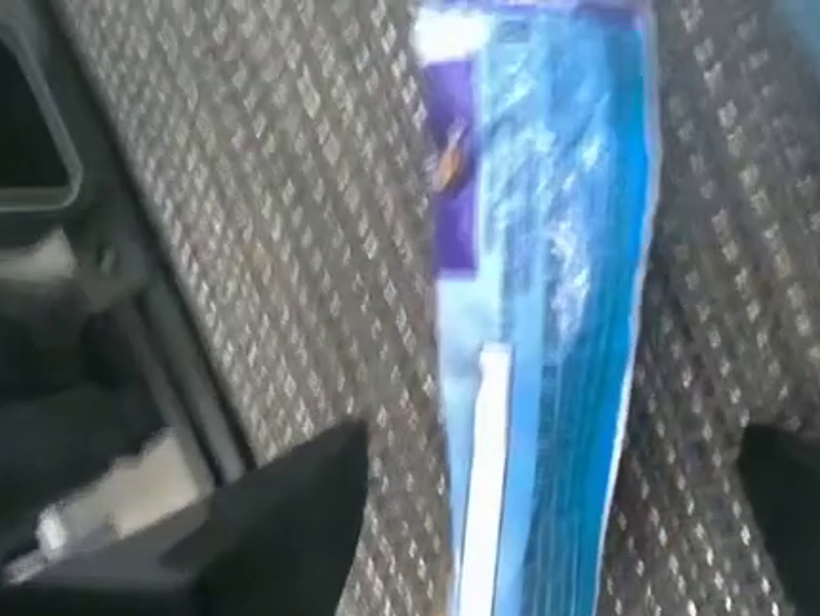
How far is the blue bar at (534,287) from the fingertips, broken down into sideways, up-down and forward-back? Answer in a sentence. Your fingertips get to the blue bar at (534,287) if you move the hand 6 mm to the left, 32 mm up and 13 mm back.
